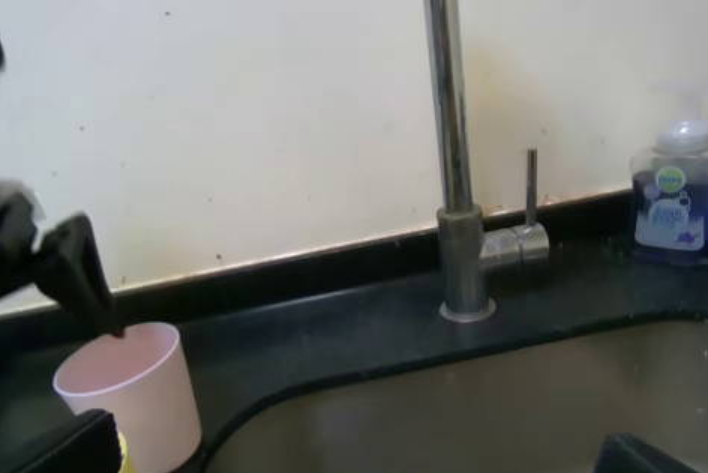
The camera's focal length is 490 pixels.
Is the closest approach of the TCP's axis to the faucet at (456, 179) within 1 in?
no
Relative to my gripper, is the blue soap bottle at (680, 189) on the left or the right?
right
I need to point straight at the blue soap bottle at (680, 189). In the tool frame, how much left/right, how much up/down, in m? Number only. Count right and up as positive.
0.271, -0.058
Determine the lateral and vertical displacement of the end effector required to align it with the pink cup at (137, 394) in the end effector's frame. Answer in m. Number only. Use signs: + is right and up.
-0.134, -0.124
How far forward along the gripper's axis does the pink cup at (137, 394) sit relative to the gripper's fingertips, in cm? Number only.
15.1
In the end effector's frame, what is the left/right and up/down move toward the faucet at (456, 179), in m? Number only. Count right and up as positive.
0.072, -0.039
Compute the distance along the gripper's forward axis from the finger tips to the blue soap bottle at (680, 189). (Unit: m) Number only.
0.339
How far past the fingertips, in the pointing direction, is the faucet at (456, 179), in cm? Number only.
30.1
